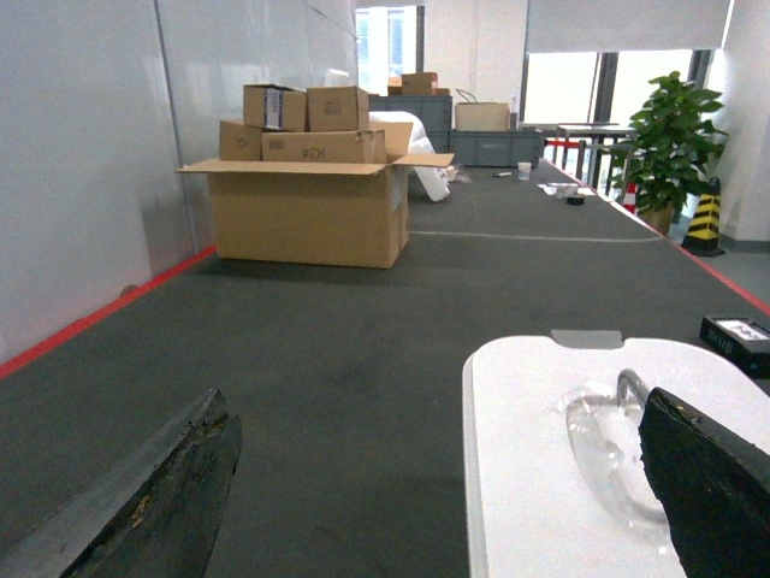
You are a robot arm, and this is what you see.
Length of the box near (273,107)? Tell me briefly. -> It's 0.148 m long.
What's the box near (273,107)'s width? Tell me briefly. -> Roughly 0.098 m.
